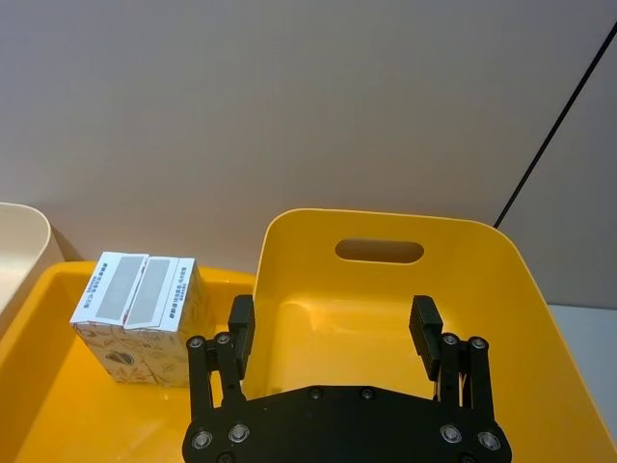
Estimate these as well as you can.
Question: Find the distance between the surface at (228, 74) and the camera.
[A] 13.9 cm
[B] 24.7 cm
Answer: B

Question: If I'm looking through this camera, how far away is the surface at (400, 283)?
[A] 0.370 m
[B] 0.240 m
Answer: A

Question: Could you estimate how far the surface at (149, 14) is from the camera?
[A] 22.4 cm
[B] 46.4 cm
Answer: A

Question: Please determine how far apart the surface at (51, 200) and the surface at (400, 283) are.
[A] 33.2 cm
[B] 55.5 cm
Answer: A

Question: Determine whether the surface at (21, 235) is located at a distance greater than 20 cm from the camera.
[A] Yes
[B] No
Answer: A

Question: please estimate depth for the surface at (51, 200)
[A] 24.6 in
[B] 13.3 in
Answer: B

